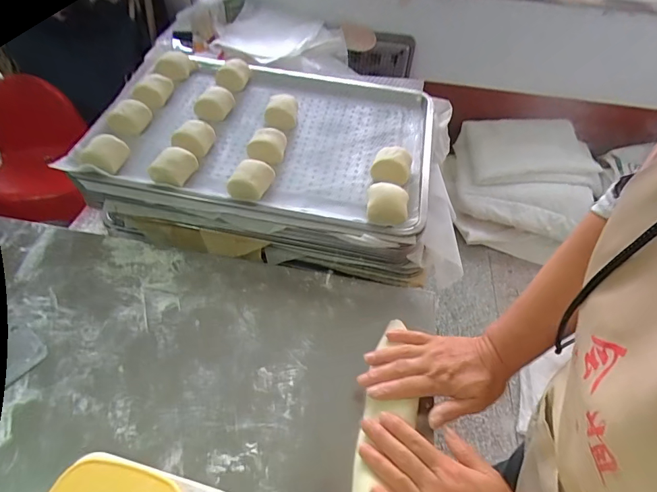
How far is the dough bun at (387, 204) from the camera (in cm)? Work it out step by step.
Opposite edges: (387, 182), (387, 226)
Actual span ≈ 6.7 cm
Apparent span = 226 - 182 = 44 px
Focal length ≈ 380 px
Distance from the camera = focal length × actual span / apparent span = 380 × 6.7 / 44 = 57.9 cm
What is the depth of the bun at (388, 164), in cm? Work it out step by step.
Opposite edges: (370, 167), (411, 167)
Actual span ≈ 6.9 cm
Apparent span = 411 - 370 = 41 px
Distance from the camera = focal length × actual span / apparent span = 380 × 6.9 / 41 = 64.0 cm
